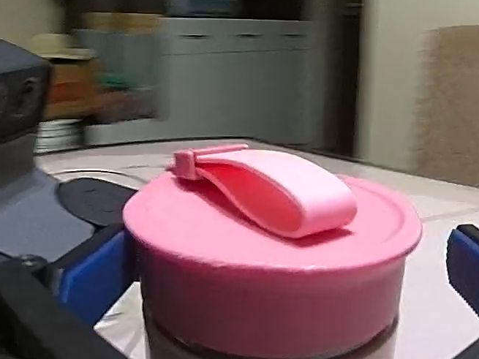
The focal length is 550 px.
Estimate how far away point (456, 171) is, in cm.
127.9
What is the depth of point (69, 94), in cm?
218.6
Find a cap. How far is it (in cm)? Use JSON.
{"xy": [274, 269], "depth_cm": 10.8}
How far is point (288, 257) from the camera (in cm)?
11.1
